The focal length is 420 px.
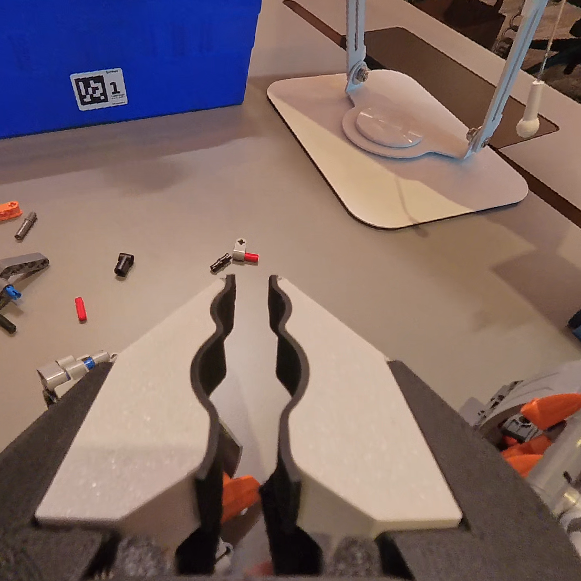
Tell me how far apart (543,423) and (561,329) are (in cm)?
17.8

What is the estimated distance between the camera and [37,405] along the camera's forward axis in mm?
204

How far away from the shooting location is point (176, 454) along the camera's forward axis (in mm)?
69

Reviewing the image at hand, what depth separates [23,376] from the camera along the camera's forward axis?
0.213 m

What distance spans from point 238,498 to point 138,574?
0.137 meters

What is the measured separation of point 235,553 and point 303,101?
394 millimetres

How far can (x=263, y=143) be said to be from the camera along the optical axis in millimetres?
384

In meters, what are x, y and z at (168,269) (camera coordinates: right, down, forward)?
(-0.082, -0.013, 0.277)

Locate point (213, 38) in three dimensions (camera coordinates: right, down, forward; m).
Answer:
(-0.065, -0.203, 0.355)

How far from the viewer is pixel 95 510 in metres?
0.059

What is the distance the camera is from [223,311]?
0.119 m

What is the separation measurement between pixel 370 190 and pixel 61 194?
0.239 metres

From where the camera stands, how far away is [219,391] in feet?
0.742

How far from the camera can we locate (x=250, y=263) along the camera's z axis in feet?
0.952

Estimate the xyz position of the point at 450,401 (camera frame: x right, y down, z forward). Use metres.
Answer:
(0.089, 0.064, 0.245)

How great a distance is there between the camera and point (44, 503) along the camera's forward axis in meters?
0.059
